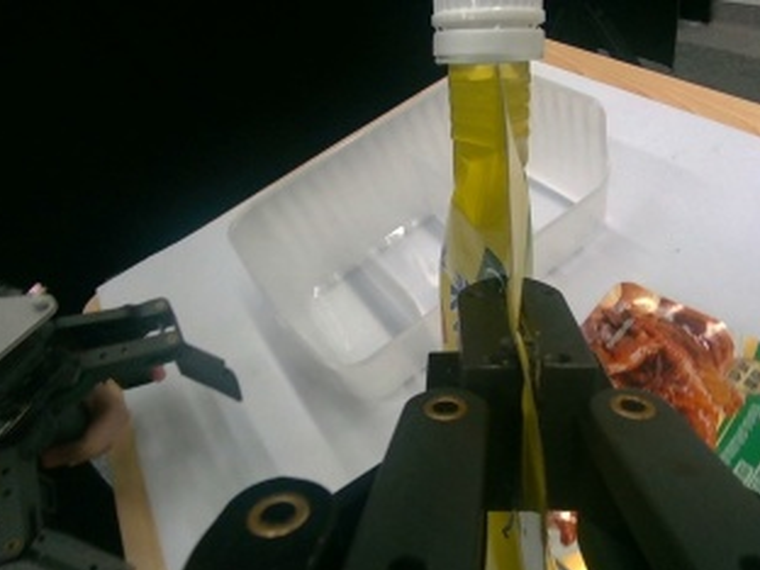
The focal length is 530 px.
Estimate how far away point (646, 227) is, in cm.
37.7
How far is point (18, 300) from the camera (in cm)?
23.5
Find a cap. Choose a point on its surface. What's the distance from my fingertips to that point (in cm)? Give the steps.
Where the fingertips would meet: pixel (501, 322), depth ≈ 11.2 cm
Cap: pixel (488, 28), depth ≈ 9.3 cm
Ahead = object depth - fingertip depth = 9.3 - 11.2 = -1.9 cm
Right of the fingertips ≈ -0.4 cm
Down from the fingertips ≈ -5.3 cm
Total distance = √(ahead² + right² + down²) = √((-1.9)² + (-0.4)² + (-5.3)²) = 5.6 cm
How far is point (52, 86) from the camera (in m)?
0.94
